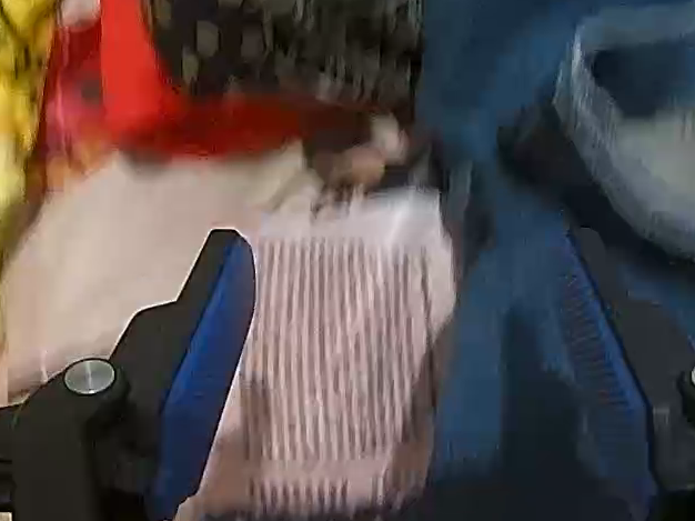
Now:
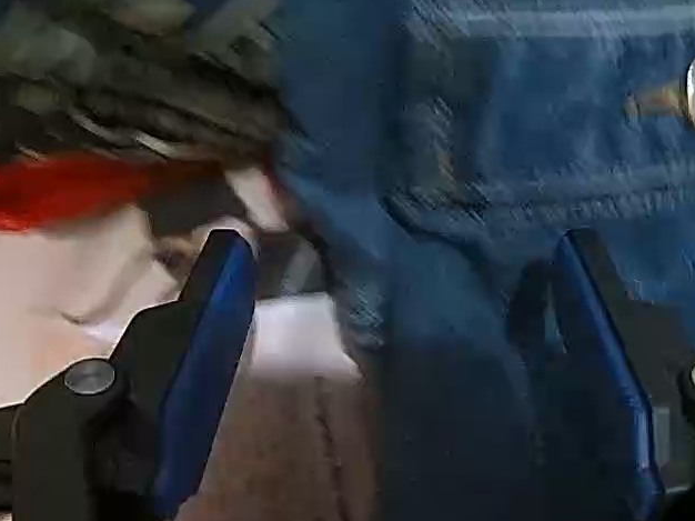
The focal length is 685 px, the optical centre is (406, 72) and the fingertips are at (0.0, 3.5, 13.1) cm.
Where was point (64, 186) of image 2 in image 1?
[244, 126]
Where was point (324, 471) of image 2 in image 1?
[421, 330]
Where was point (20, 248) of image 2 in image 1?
[197, 176]
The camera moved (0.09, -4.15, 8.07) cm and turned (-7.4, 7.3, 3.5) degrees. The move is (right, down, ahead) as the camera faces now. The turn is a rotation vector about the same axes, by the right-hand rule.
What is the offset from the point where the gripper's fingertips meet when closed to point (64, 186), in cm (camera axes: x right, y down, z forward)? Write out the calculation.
Match in image 1: (244, 126)
Lens distortion: too large to triangulate
Estimated depth ≈ 18.5 cm
Right of the camera ≈ -10.2 cm
Down from the camera ≈ 3.4 cm
From the fingertips = (right, down, depth) - fingertips = (-10.2, 3.4, 18.5) - (0.0, 3.5, 13.1) = (-10.2, -0.1, 5.4) cm
Would closing now pinch that exact spot? no
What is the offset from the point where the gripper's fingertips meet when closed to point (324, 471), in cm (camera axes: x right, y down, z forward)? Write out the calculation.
Match in image 1: (421, 330)
Lens distortion: too large to triangulate
Estimated depth ≈ 15.1 cm
Right of the camera ≈ -2.1 cm
Down from the camera ≈ 10.1 cm
From the fingertips = (right, down, depth) - fingertips = (-2.1, 10.1, 15.1) - (0.0, 3.5, 13.1) = (-2.1, 6.6, 2.0) cm
Would closing now pinch that exact spot? no
